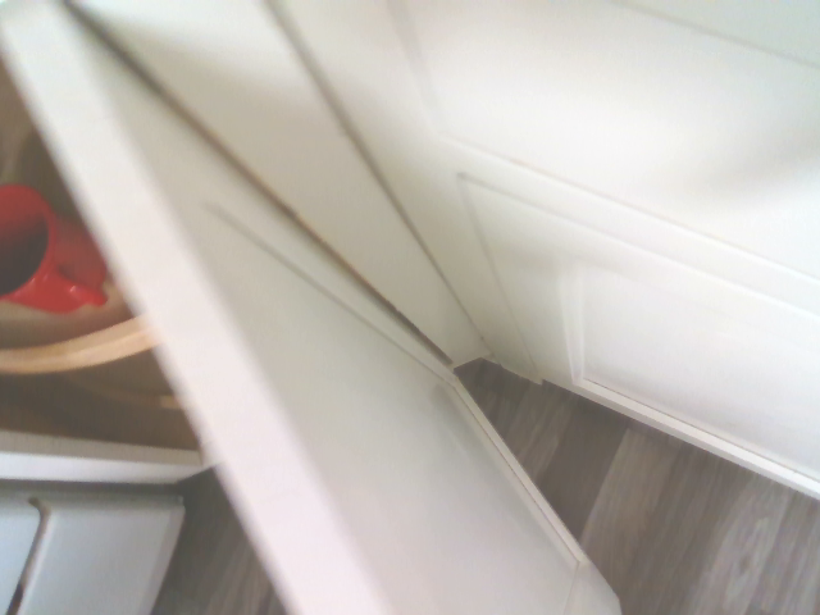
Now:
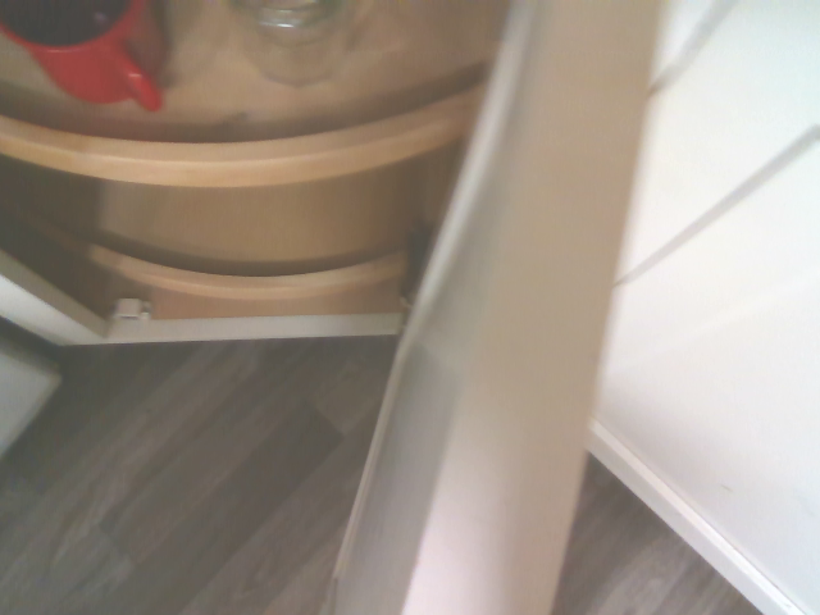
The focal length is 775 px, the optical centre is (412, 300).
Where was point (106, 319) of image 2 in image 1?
[197, 450]
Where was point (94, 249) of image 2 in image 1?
[161, 399]
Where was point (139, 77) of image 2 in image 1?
[76, 288]
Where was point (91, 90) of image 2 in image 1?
[58, 307]
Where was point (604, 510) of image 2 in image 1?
[687, 470]
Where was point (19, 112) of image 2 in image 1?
[24, 339]
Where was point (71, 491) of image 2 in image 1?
[225, 597]
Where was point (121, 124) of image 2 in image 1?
[91, 321]
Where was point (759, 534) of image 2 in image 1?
[793, 454]
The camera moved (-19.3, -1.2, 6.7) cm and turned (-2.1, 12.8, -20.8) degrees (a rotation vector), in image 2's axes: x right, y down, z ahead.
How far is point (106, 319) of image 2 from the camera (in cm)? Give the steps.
In image 1: (197, 450)
Lens distortion: small
With the camera's turn undone = (197, 450) rotated by (2.1, -12.8, 20.8) degrees = (-40, 308)
Disparity in x = -40 - 106 = -146 px
Pixels from centre = -40 - 412 = -452 px
Depth = (focal length · move right - pixels from centre · move ahead) / disparity = (775 · (-19.3) - (-452) · 6.7) / (-146) = (-14957.5 - (-3028.4)) / (-146) = -11929.1 / (-146) = 81.7 cm
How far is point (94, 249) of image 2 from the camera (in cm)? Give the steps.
In image 1: (161, 399)
Lens distortion: small
With the camera's turn undone = (161, 399) rotated by (2.1, -12.8, 20.8) degrees = (-61, 241)
Disparity in x = -61 - 94 = -155 px
Pixels from centre = -61 - 412 = -473 px
Depth = (focal length · move right - pixels from centre · move ahead) / disparity = (775 · (-19.3) - (-473) · 6.7) / (-155) = (-14957.5 - (-3169.1)) / (-155) = -11788.4 / (-155) = 76.1 cm
